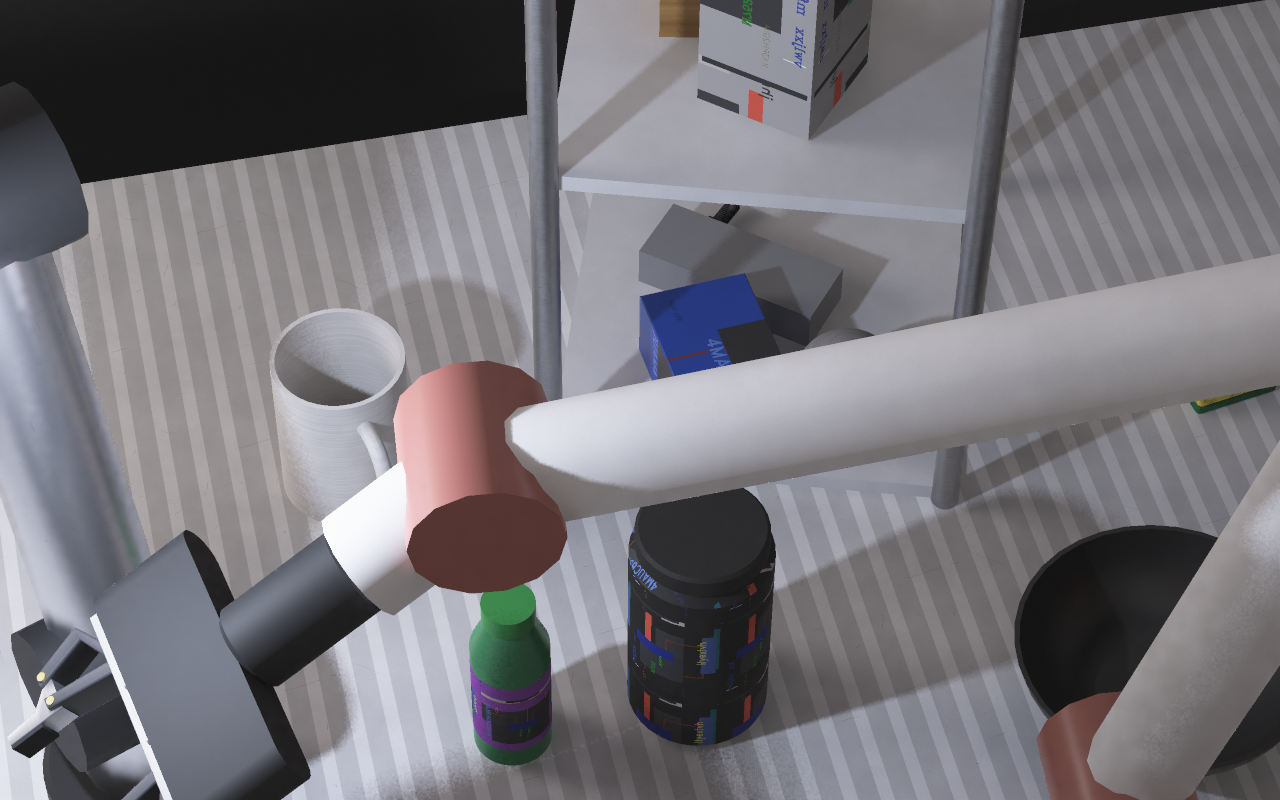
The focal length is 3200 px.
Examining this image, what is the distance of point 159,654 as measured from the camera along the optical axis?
1.49 m

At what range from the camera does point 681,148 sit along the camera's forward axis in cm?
176.6

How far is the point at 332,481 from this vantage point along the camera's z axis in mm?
1875

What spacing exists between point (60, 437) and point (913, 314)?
629 mm

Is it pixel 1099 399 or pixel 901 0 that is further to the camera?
pixel 901 0

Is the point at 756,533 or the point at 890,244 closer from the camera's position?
the point at 756,533

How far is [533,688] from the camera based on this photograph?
5.729 ft

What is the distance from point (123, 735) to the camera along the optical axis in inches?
65.45

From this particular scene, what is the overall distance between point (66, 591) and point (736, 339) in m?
0.48

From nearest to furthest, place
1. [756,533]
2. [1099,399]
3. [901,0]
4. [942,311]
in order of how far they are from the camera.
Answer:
[1099,399] → [756,533] → [901,0] → [942,311]

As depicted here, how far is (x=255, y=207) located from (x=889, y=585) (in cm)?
50.1

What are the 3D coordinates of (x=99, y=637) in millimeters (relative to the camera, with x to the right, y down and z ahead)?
(-257, 113, 1519)

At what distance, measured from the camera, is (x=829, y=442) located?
1.40 metres

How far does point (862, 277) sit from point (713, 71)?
29.6cm

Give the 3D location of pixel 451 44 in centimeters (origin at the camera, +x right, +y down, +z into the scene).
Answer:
(-13.1, -24.6, 221.6)

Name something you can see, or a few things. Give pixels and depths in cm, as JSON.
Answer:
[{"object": "block", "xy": [730, 250], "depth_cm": 200.4}, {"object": "jar", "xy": [700, 616], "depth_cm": 170.6}]

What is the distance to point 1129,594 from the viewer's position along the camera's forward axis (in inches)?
73.07

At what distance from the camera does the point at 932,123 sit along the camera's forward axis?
5.840 ft
